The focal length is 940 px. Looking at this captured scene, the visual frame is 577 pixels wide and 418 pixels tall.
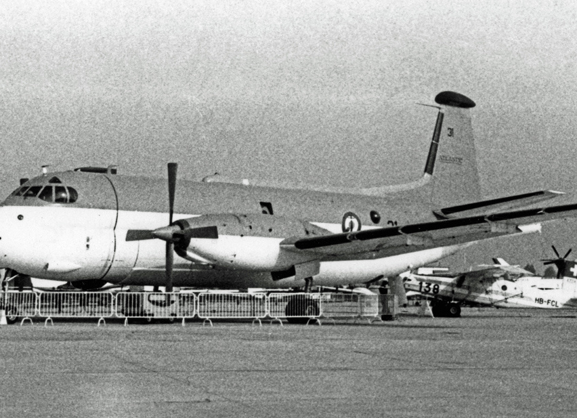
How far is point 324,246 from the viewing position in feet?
93.0

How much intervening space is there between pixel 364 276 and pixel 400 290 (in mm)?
3059

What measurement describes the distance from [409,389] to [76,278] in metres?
18.7

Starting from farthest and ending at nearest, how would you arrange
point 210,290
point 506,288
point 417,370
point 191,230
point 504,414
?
point 506,288 > point 210,290 > point 191,230 > point 417,370 > point 504,414

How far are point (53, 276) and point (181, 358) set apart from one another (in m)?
13.8

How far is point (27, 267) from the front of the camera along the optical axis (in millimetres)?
25781

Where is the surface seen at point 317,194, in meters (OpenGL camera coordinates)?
(1.01, 0.51, -32.06)

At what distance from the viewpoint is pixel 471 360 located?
1335 centimetres

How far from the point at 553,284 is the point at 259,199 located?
1667 centimetres

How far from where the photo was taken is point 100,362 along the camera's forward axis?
12674 millimetres

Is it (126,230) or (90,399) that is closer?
(90,399)

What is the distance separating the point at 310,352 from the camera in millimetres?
14648

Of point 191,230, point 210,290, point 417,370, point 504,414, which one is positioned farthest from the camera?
point 210,290

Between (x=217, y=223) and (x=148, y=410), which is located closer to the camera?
(x=148, y=410)

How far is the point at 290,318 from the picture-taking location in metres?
27.7

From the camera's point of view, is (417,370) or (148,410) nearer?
(148,410)

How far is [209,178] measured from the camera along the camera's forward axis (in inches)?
1239

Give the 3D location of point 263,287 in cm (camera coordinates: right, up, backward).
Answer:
(-81, -251, -2993)

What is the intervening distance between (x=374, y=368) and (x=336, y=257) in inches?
728

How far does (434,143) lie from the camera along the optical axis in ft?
121

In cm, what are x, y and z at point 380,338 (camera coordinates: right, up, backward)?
(181, -255, -1840)

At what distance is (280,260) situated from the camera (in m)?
28.4

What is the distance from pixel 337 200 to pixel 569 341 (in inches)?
588
